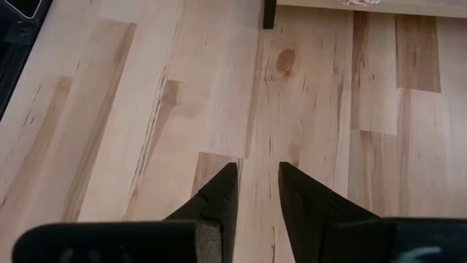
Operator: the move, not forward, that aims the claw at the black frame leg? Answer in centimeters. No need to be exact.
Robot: 2 centimeters to the right, 8 centimeters up
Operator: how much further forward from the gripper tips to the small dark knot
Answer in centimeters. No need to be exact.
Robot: ~15 centimeters
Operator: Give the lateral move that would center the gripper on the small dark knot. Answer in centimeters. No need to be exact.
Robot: 4 centimeters to the right
